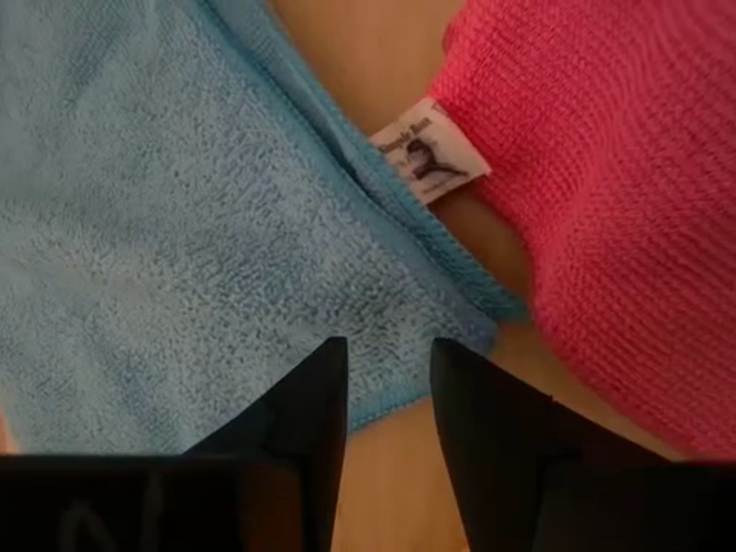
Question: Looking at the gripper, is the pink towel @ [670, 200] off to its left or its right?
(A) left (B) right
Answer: (B) right

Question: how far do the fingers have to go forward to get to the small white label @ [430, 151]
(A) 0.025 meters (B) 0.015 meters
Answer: (A) 0.025 meters

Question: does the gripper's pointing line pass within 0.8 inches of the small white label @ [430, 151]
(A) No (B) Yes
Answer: (A) No

